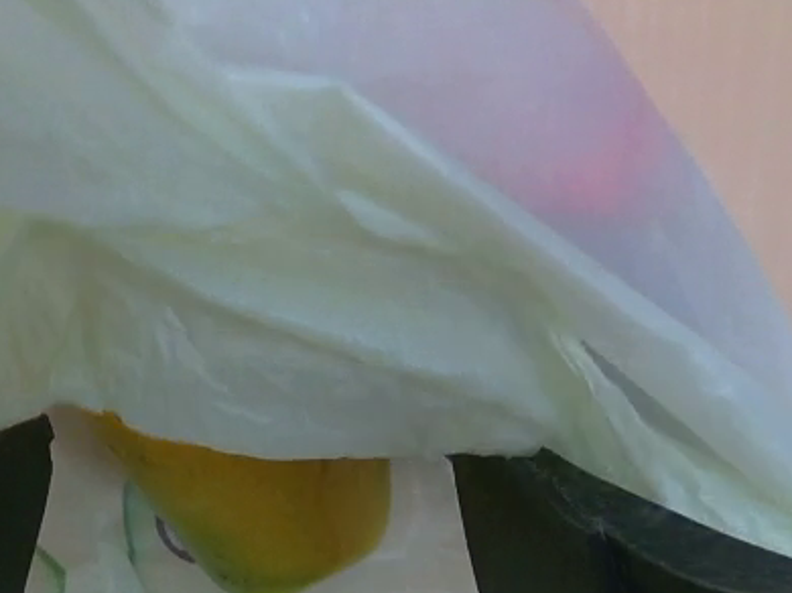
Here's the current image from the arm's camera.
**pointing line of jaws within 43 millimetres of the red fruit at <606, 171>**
No

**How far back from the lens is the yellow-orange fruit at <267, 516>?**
About 165 millimetres

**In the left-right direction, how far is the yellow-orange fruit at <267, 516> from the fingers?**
Right 3 millimetres

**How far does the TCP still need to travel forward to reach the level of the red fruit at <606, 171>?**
About 77 millimetres

